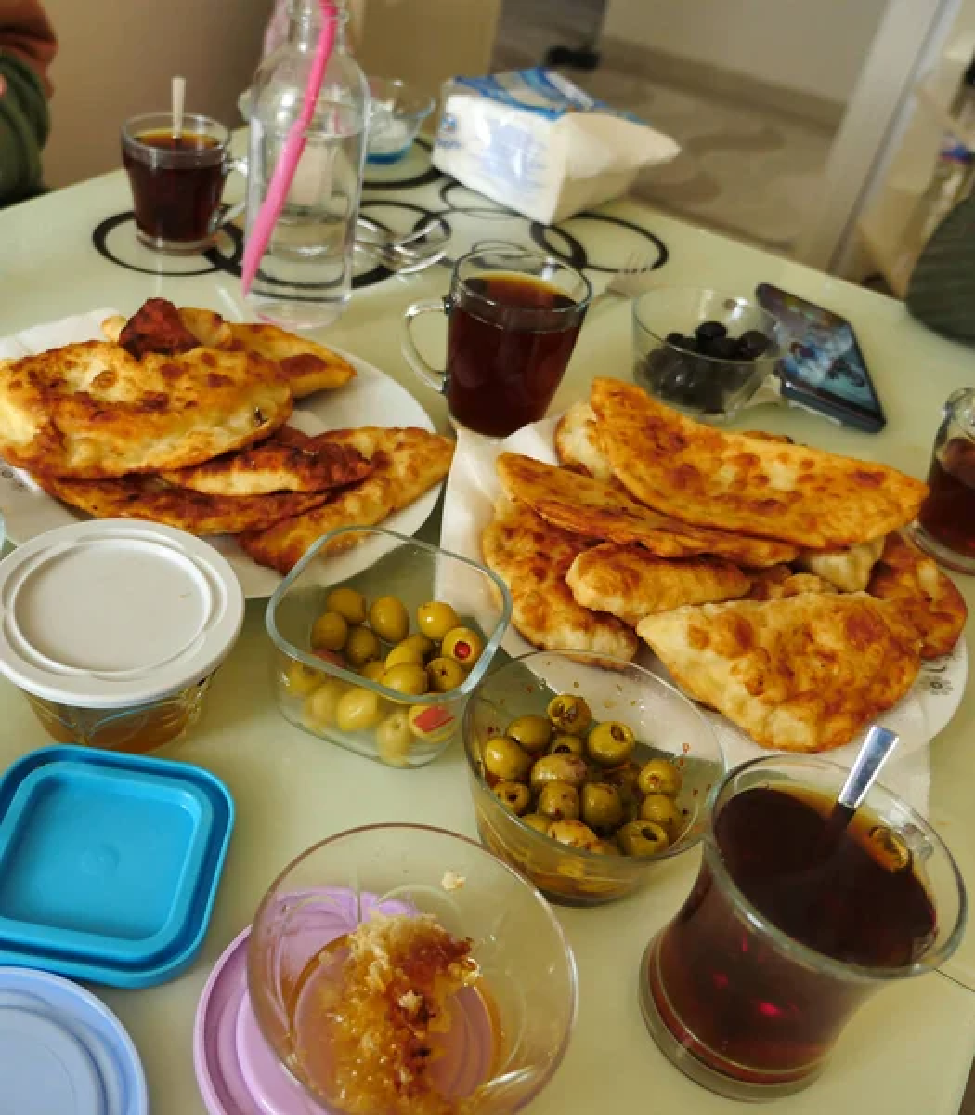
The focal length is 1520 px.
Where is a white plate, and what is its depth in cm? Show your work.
Location: (734, 744)
Edge pixels: (448, 480), (927, 747)
Size in the image = √((927 − 448)² + (747 − 480)²) = 548 px
Actual size ≈ 22.9 cm
Distance = focal length × actual size / size in the image = 1520 × 22.9 / 548 = 63.5 cm
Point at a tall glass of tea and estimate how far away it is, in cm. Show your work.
Location: (793, 928)
Edge pixels: (686, 1073), (894, 798)
Size in the image = √((894 − 686)² + (1073 − 798)²) = 345 px
Actual size ≈ 11.1 cm
Distance = focal length × actual size / size in the image = 1520 × 11.1 / 345 = 48.9 cm
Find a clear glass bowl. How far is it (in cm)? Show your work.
Location: (467, 907)
Edge pixels: (262, 904), (574, 1015)
Size in the image = √((574 − 262)² + (1015 − 904)²) = 331 px
Actual size ≈ 10.7 cm
Distance = focal length × actual size / size in the image = 1520 × 10.7 / 331 = 49.1 cm
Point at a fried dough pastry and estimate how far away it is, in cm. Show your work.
Location: (747, 476)
Edge pixels: (602, 435), (907, 521)
Size in the image = √((907 − 602)² + (521 − 435)²) = 317 px
Actual size ≈ 14.5 cm
Distance = focal length × actual size / size in the image = 1520 × 14.5 / 317 = 69.5 cm
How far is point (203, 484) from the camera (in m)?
0.638
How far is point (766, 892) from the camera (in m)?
0.477
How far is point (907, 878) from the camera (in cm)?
48.8
